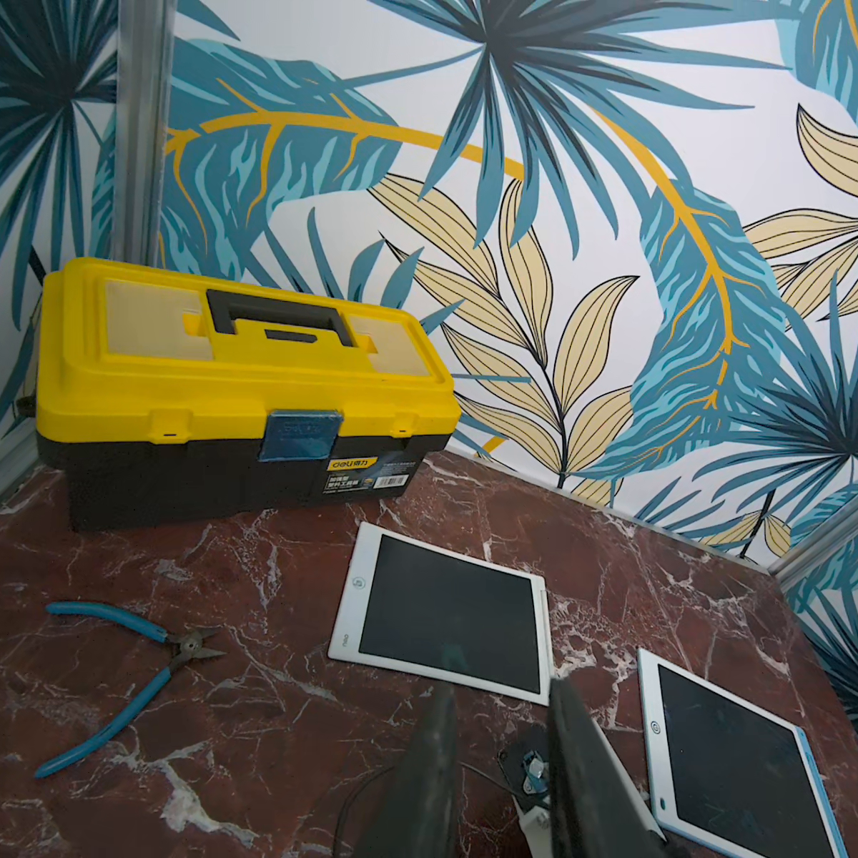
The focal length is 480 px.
(1) left or right of the jaws: the yellow toolbox near (232,372)
Reply in plain English.
Solution: Left for the yellow toolbox near (232,372).
(2) would 0.7 m of forward travel leave the gripper short of the yellow toolbox near (232,372)
Solution: Nope.
